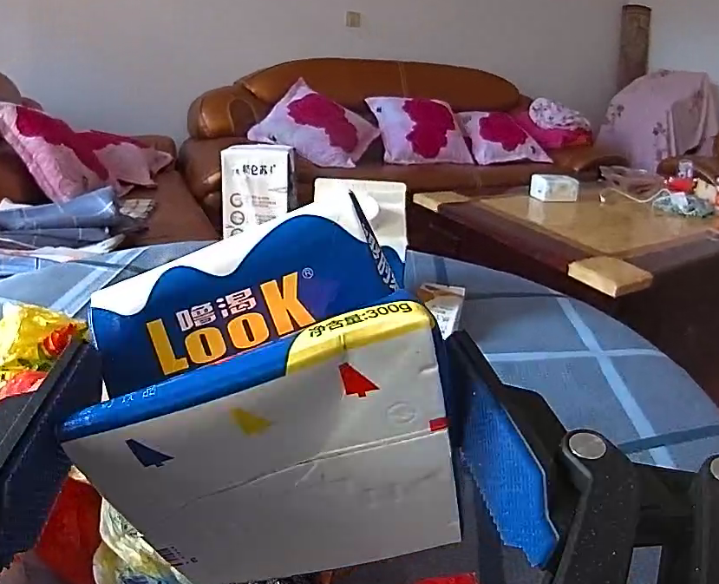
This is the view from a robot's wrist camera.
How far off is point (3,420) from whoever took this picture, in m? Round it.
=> 0.08 metres
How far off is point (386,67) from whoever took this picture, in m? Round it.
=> 2.67 metres
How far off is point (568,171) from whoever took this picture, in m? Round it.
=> 2.45 metres
